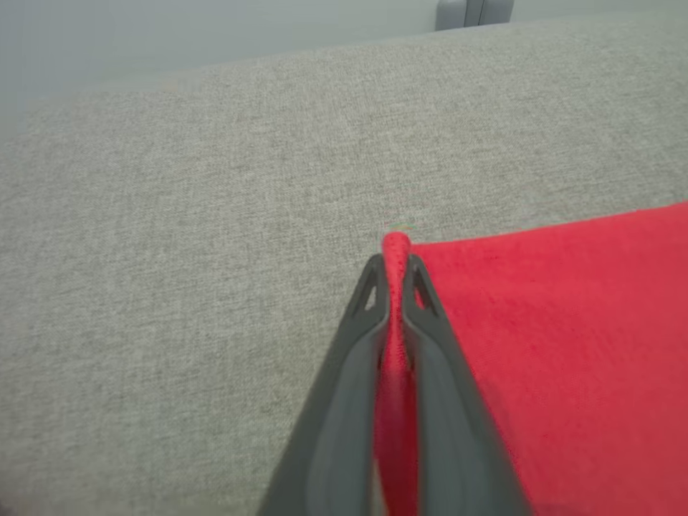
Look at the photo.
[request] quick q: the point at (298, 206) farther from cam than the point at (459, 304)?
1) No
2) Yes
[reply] 2
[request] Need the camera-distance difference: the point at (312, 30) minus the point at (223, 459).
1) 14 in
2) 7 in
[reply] 1
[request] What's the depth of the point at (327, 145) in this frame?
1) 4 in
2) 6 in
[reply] 2
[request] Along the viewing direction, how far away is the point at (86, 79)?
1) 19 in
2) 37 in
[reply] 1
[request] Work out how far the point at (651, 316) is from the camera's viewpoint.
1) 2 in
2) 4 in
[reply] 2
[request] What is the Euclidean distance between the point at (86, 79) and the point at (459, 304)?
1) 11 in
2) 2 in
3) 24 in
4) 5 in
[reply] 3
